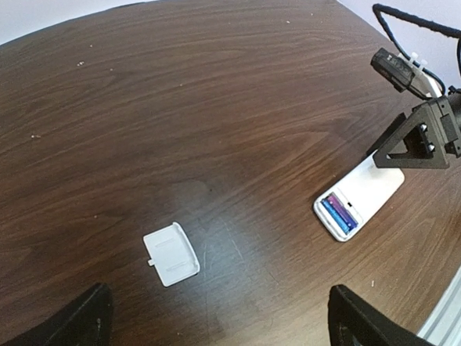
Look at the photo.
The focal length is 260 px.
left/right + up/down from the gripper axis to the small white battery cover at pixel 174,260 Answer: 3.9 centimeters to the left / 7.6 centimeters down.
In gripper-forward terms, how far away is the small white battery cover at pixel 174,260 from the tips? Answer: 10.0 centimeters.
